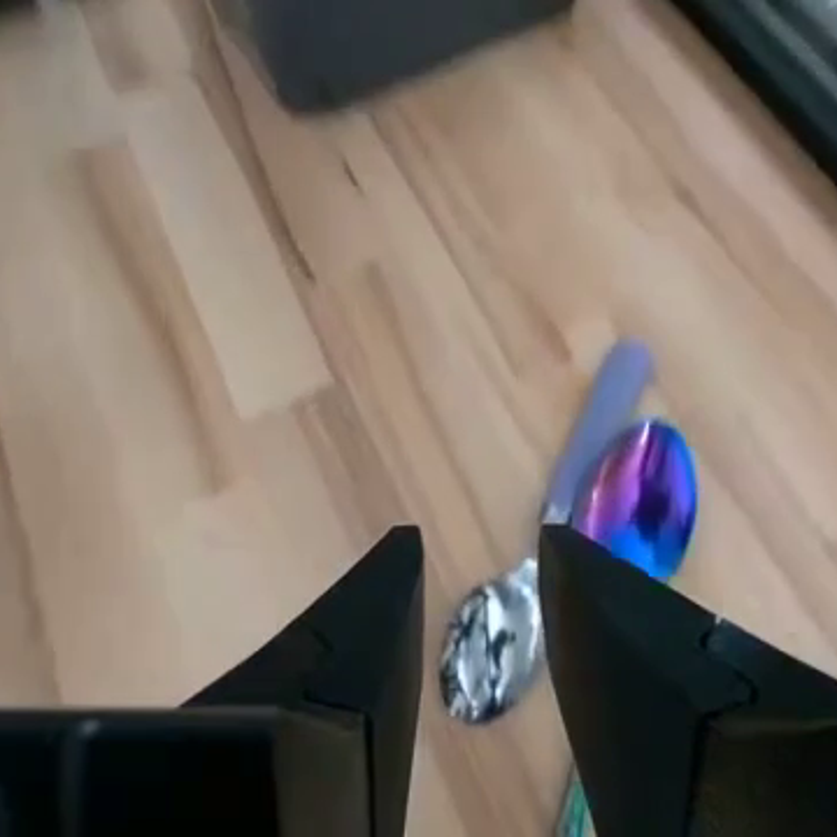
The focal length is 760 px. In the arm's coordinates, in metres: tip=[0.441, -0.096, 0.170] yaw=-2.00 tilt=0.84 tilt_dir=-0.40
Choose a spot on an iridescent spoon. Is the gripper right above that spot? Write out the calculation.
Iridescent spoon: pixel (496, 631)
Where the gripper would land: (470, 706)
Offset right in the picture ≈ 0.009 m
Offset up in the picture ≈ 0.025 m
Picture right, in the arm's axes = (cos(yaw), sin(yaw)) = (cos(-2.00), sin(-2.00)) = (-0.416, -0.909)
Picture up, in the arm's axes = (-sin(yaw), cos(yaw)) = (0.909, -0.416)
Move = offset right × picture right + offset up × picture up = 0.009 × (-0.416, -0.909) + 0.025 × (0.909, -0.416) = (0.019, -0.019) m
Goal = tip + move = (0.441, -0.096) + (0.019, -0.019) = (0.460, -0.115) m
Length of the move = √(0.019² + (-0.019)²) = 0.027 m
Lined up (within 0.02 m)? 0.027 ≥ 0.02, so no
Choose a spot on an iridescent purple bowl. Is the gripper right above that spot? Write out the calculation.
Iridescent purple bowl: pixel (640, 491)
Where the gripper would land: (470, 706)
Offset right in the picture ≈ 0.061 m
Offset up in the picture ≈ 0.068 m
Picture right, in the arm's axes = (cos(yaw), sin(yaw)) = (cos(-2.00), sin(-2.00)) = (-0.416, -0.909)
Picture up, in the arm's axes = (-sin(yaw), cos(yaw)) = (0.909, -0.416)
Move = offset right × picture right + offset up × picture up = 0.061 × (-0.416, -0.909) + 0.068 × (0.909, -0.416) = (0.036, -0.084) m
Goal = tip + move = (0.441, -0.096) + (0.036, -0.084) = (0.477, -0.180) m
Length of the move = √(0.036² + (-0.084)²) = 0.091 m
Lined up (within 0.02 m)? 0.091 ≥ 0.02, so no
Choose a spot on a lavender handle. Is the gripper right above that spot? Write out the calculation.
Lavender handle: pixel (624, 373)
Where the gripper would land: (470, 706)
Offset right in the picture ≈ 0.067 m
Offset up in the picture ≈ 0.128 m
Picture right, in the arm's axes = (cos(yaw), sin(yaw)) = (cos(-2.00), sin(-2.00)) = (-0.416, -0.909)
Picture up, in the arm's axes = (-sin(yaw), cos(yaw)) = (0.909, -0.416)
Move = offset right × picture right + offset up × picture up = 0.067 × (-0.416, -0.909) + 0.128 × (0.909, -0.416) = (0.088, -0.114) m
Goal = tip + move = (0.441, -0.096) + (0.088, -0.114) = (0.529, -0.210) m
Length of the move = √(0.088² + (-0.114)²) = 0.144 m
Lined up (within 0.02 m)? 0.144 ≥ 0.02, so no
